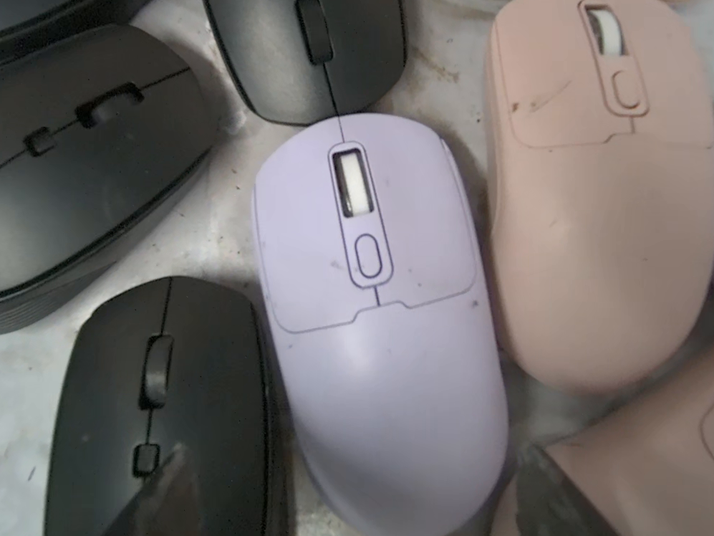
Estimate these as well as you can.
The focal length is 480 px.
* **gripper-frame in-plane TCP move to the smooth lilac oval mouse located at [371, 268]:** Right 0.1 in, up 0.9 in.
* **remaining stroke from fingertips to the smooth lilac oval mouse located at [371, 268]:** 1.4 in.
